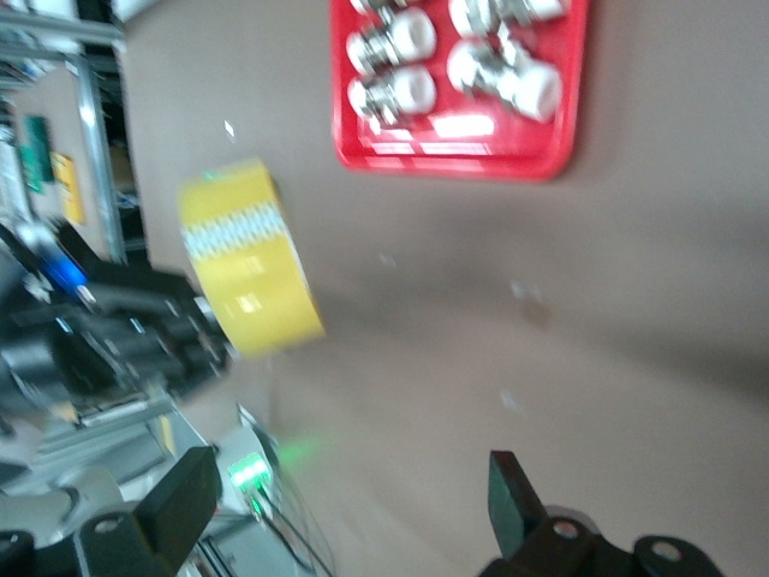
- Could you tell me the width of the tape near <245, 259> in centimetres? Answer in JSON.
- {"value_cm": 6.0}
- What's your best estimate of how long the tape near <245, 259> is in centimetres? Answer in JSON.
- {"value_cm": 12.2}
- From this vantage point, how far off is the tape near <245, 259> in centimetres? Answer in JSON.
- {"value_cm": 27.3}
